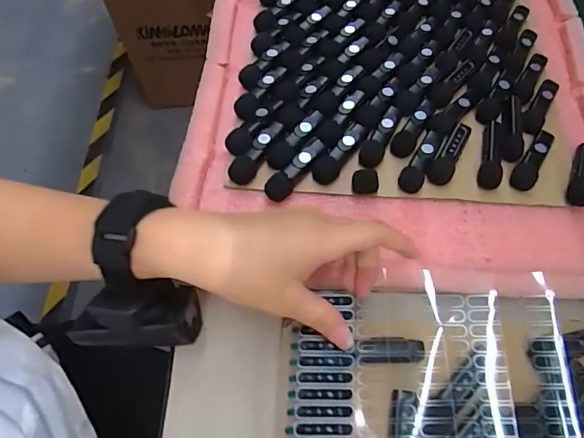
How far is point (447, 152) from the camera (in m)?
0.36
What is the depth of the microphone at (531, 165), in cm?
36.4
